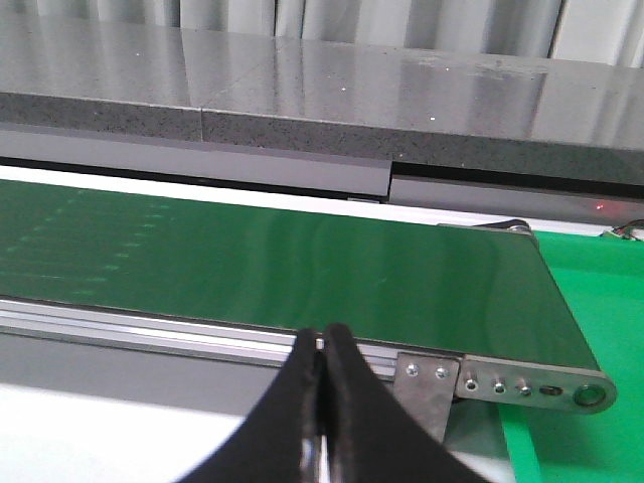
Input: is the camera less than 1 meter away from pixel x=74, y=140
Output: Yes.
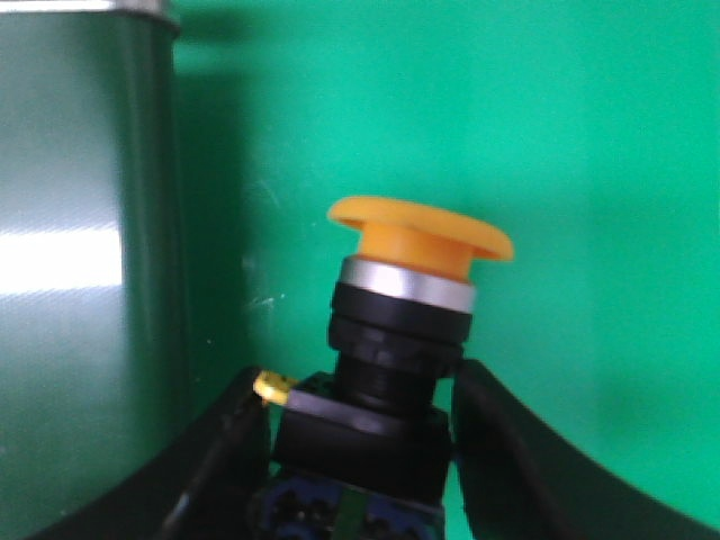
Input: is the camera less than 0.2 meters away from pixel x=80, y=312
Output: Yes.
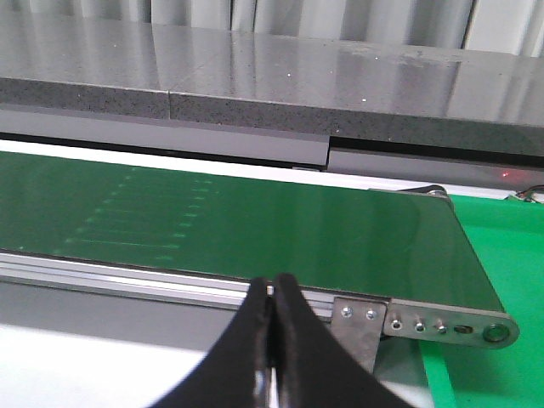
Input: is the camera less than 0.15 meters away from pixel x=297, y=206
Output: No.
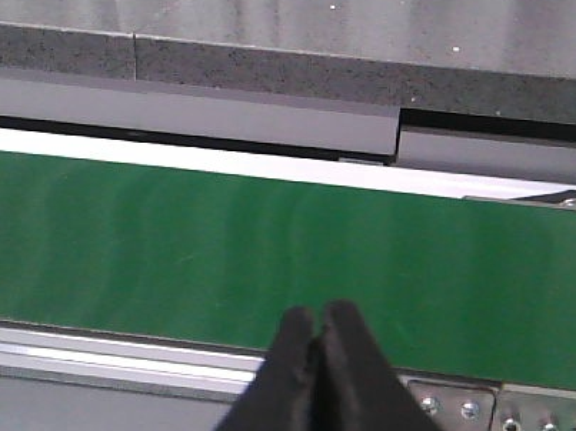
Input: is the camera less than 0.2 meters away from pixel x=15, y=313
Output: No.
